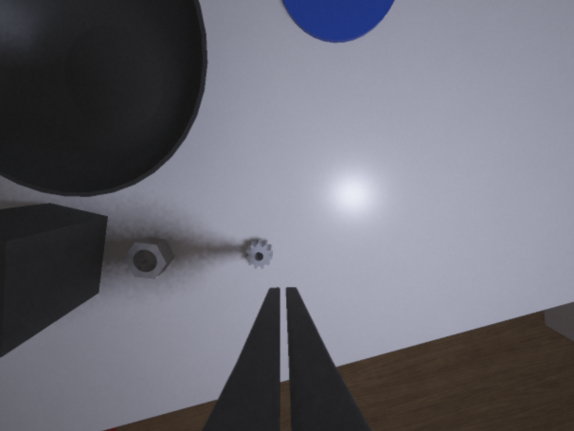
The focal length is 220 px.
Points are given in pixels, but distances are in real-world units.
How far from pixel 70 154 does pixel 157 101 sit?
0.260ft

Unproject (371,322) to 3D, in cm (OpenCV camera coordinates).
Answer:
(8.7, 11.0, 23.3)

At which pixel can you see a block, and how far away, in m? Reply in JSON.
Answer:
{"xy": [36, 270], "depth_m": 0.150}

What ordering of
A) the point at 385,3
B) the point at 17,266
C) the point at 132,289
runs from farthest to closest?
the point at 132,289
the point at 385,3
the point at 17,266

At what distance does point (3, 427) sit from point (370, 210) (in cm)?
45.5

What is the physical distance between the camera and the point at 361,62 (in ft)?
0.615

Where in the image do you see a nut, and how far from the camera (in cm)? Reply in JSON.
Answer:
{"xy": [141, 261], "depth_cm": 20.6}

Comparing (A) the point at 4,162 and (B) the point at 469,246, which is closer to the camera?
(A) the point at 4,162

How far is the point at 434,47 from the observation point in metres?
0.187

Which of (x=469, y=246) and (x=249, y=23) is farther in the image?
(x=469, y=246)

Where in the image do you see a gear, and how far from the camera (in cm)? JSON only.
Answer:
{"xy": [259, 257], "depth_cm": 20.8}

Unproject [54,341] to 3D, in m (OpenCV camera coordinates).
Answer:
(-0.236, 0.128, 0.227)

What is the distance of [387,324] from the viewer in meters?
0.234

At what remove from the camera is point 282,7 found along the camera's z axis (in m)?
0.178

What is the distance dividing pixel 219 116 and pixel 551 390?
2.185m

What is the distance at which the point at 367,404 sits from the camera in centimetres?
128.1

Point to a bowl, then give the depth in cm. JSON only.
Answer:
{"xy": [88, 82], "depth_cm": 18.0}

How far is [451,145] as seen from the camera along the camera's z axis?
0.202 m

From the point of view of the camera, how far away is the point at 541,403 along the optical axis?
1312 millimetres

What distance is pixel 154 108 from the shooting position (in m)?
0.185

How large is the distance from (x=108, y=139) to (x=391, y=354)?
59.02 inches
